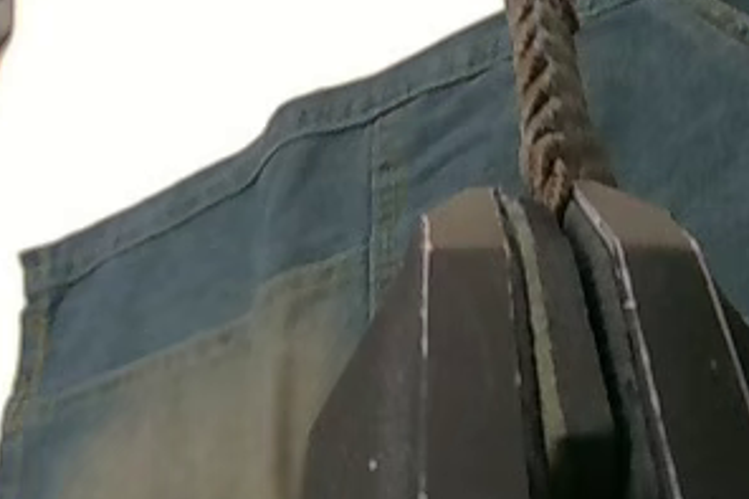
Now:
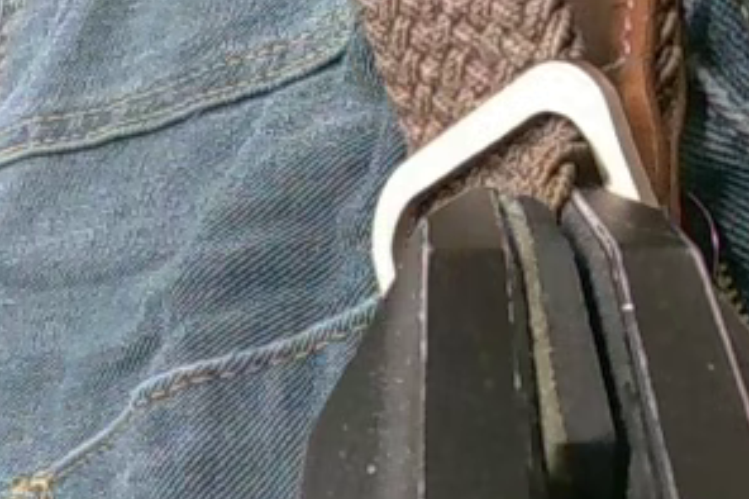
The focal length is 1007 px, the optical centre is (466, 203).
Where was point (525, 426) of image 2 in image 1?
on the gripper
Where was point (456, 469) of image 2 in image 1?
on the gripper
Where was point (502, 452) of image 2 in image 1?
on the gripper
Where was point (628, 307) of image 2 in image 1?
on the gripper
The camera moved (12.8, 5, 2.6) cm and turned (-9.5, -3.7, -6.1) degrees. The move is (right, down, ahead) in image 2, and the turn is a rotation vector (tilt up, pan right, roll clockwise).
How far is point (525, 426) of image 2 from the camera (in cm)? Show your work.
Match in image 1: it moves with the camera, so can't triangulate
Depth by eye ≈ 6.1 cm
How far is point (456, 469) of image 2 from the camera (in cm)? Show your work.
Match in image 1: it moves with the camera, so can't triangulate
Depth by eye ≈ 5.8 cm
